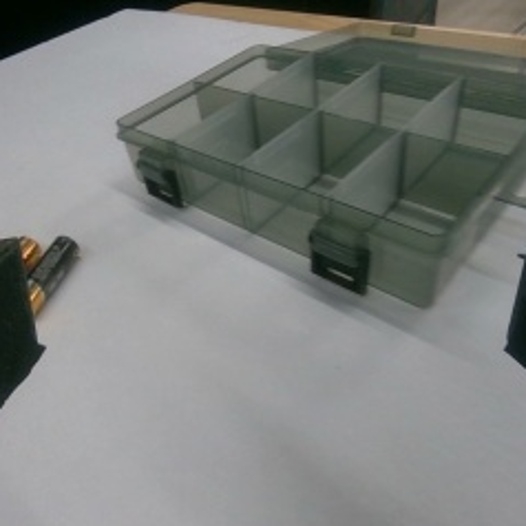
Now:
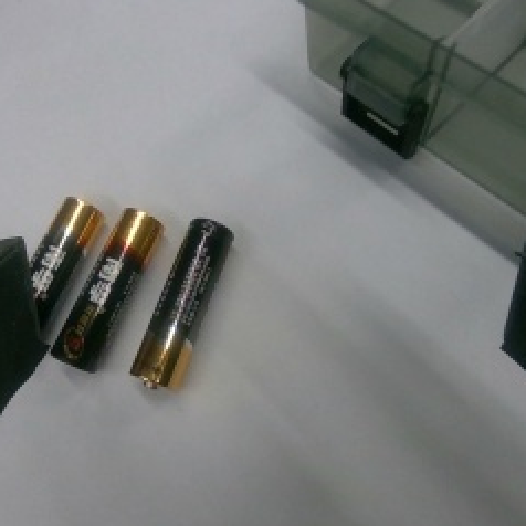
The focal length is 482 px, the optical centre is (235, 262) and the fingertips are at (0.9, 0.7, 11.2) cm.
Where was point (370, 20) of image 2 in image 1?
[147, 140]
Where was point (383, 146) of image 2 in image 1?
[169, 206]
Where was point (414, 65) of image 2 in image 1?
[162, 153]
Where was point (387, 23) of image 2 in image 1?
[154, 140]
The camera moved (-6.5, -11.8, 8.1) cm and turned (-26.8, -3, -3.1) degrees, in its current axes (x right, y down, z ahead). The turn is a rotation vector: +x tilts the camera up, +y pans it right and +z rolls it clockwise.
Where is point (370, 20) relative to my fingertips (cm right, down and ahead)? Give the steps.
Match in image 1: (147, 140)
Lens distortion: small
Corrected for the turn = (147, 140) rotated by (26.8, 3, 3.1) degrees = (168, -160)
Shift in x = 168 - 370 = -202 px
Pixels from centre = 168 - 235 = -67 px
Depth = (focal length · move right - pixels from centre · move ahead) / shift = (482 · (-6.5) - (-67) · 8.1) / (-202) = (-3133 - (-542.7)) / (-202) = -2590.3 / (-202) = 12.8 cm
Right of the camera = (x - centre x) · depth / focal length = (370 - 235) · 12.8 / 482 = 3.6 cm
Down from the camera = (y - centre y) · depth / focal length = (20 - 262) · 12.8 / 482 = -6.4 cm
Offset = (right, down, depth) - fingertips = (3.6, -6.4, 12.8) - (0.9, 0.7, 11.2) = (2.7, -7.1, 1.6) cm
Would closing now pinch that exact spot? no
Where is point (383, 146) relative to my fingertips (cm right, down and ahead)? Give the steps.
Match in image 1: (169, 206)
Lens distortion: small
Corrected for the turn = (169, 206) rotated by (26.8, 3, 3.1) degrees = (196, -59)
Shift in y = -59 - 146 = -205 px
Pixels from centre = -59 - 262 = -321 px
Depth = (focal length · move down - pixels from centre · move ahead) / shift = (482 · (-11.8) - (-321) · 8.1) / (-205) = (-5687.6 - (-2600.1)) / (-205) = -3087.5 / (-205) = 15.1 cm
Right of the camera = (x - centre x) · depth / focal length = (383 - 235) · 15.1 / 482 = 4.6 cm
Down from the camera = (y - centre y) · depth / focal length = (146 - 262) · 15.1 / 482 = -3.6 cm
Offset = (right, down, depth) - fingertips = (4.6, -3.6, 15.1) - (0.9, 0.7, 11.2) = (3.7, -4.3, 3.9) cm
Would closing now pinch that exact spot? no
